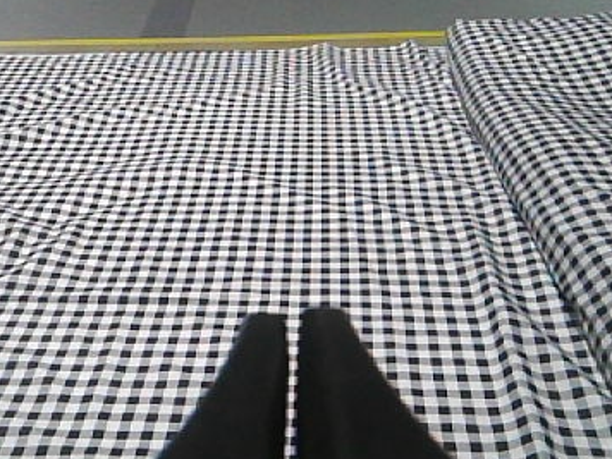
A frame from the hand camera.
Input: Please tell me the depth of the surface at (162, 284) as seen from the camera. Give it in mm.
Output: approximately 898 millimeters
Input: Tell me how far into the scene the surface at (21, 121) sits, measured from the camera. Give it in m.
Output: approximately 1.258 meters
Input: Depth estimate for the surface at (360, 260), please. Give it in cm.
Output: approximately 92.9 centimeters
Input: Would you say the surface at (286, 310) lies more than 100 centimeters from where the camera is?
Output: no
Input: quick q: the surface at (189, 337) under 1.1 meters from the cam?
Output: yes
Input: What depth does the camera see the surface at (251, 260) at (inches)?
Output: approximately 36.8 inches
